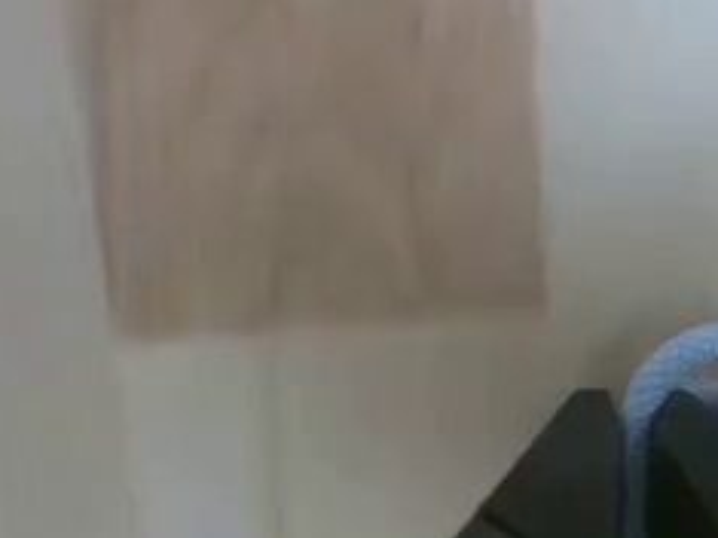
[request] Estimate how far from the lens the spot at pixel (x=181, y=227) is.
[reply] The camera is 4.1 in from the spot at pixel (x=181, y=227).
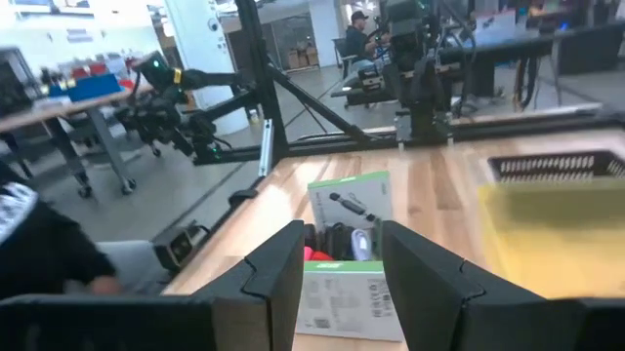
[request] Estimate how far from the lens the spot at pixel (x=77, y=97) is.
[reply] The camera is 111.7 in from the spot at pixel (x=77, y=97).
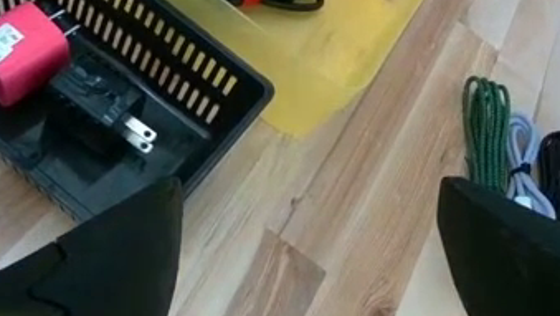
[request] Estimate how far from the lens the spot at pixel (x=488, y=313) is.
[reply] The camera is 3.6 in from the spot at pixel (x=488, y=313).
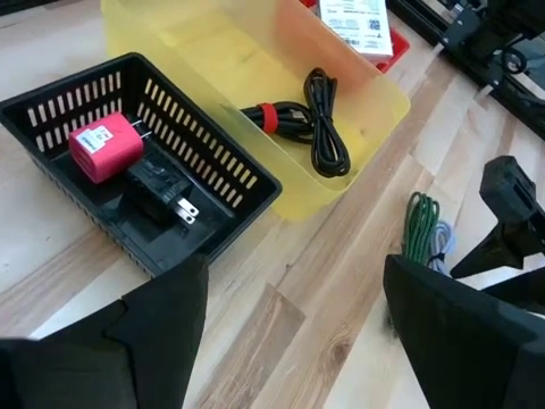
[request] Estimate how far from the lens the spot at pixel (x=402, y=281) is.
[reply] The camera is 3.7 in from the spot at pixel (x=402, y=281).
